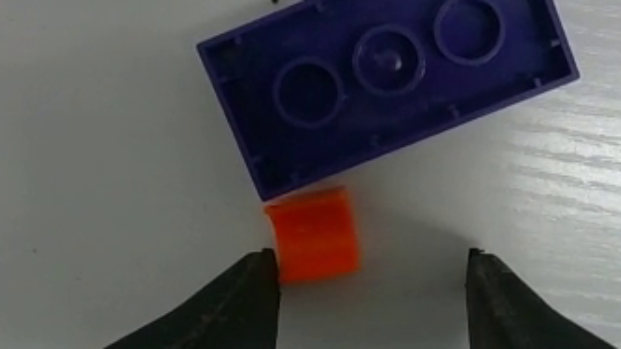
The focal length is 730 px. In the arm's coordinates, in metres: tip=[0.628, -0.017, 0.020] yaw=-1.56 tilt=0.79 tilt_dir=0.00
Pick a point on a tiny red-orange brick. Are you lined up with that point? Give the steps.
Tiny red-orange brick: at (316, 237)
Going straight down, the gripper lands at: (369, 266)
Offset right in the picture ≈ -0.010 m
Offset up in the picture ≈ 0.006 m
Picture right, in the arm's axes = (cos(yaw), sin(yaw)) = (cos(-1.56), sin(-1.56)) = (0.011, -1.000)
Picture up, in the arm's axes = (-sin(yaw), cos(yaw)) = (1.000, 0.011)
Move = offset right * picture right + offset up * picture up = -0.010 * (0.011, -1.000) + 0.006 * (1.000, 0.011) = (0.006, 0.010) m
Goal = tip + move = (0.628, -0.017) + (0.006, 0.010) = (0.634, -0.007) m
Length of the move = sqrt(0.006^2 + 0.010^2) = 0.012 m
Lined up (within 0.02 m)? 0.012 < 0.02, so yes
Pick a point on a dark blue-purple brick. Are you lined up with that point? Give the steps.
Dark blue-purple brick: at (386, 58)
Going straight down, the gripper lands at: (369, 266)
Offset right in the picture ≈ 0.004 m
Offset up in the picture ≈ 0.041 m
Picture right, in the arm's axes = (cos(yaw), sin(yaw)) = (cos(-1.56), sin(-1.56)) = (0.011, -1.000)
Picture up, in the arm's axes = (-sin(yaw), cos(yaw)) = (1.000, 0.011)
Move = offset right * picture right + offset up * picture up = 0.004 * (0.011, -1.000) + 0.041 * (1.000, 0.011) = (0.041, -0.004) m
Goal = tip + move = (0.628, -0.017) + (0.041, -0.004) = (0.669, -0.021) m
Length of the move = sqrt(0.041^2 + (-0.004)^2) = 0.041 m
Lined up (within 0.02 m)? 0.041 >= 0.02, so no
